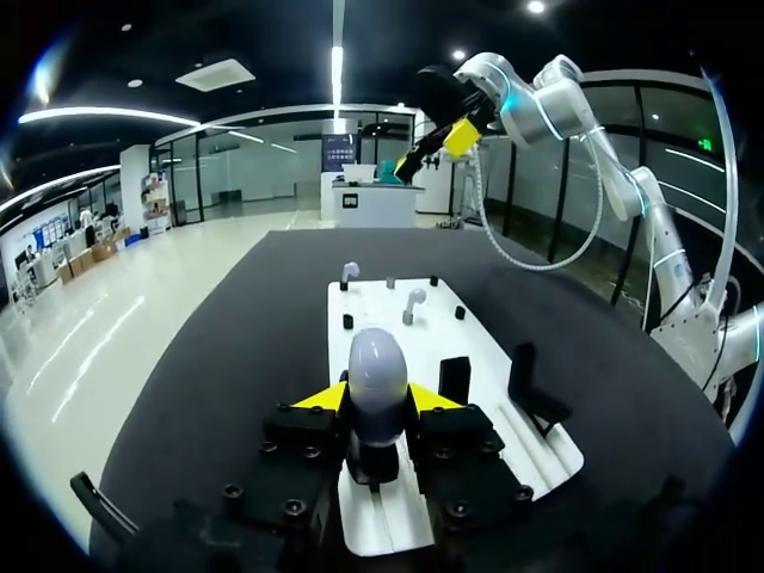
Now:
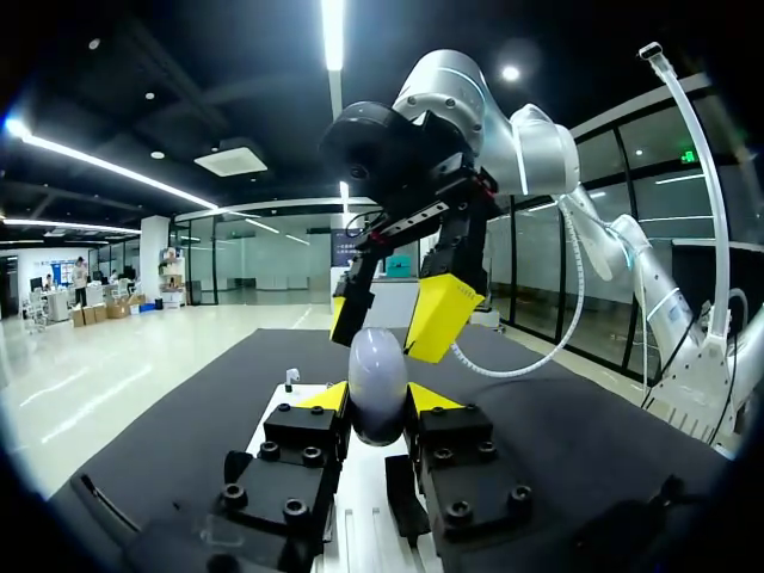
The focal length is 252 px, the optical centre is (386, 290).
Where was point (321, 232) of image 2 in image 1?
[310, 138]
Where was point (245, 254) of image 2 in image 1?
[230, 167]
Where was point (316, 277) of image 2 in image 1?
[304, 183]
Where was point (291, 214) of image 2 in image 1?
[278, 122]
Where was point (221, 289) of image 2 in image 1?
[206, 205]
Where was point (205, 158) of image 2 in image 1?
[188, 75]
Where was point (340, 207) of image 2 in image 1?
[331, 113]
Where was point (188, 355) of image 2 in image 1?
[178, 277]
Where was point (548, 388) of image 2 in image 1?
[582, 302]
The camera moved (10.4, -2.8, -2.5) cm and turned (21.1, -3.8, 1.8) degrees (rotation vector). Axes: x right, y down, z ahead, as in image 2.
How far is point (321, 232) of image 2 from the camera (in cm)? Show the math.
Same point in image 1: (310, 138)
Lens distortion: too large to triangulate
Estimated depth ≈ 493.9 cm
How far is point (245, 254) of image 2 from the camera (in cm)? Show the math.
Same point in image 1: (230, 167)
Lens distortion: too large to triangulate
Estimated depth ≈ 477.0 cm
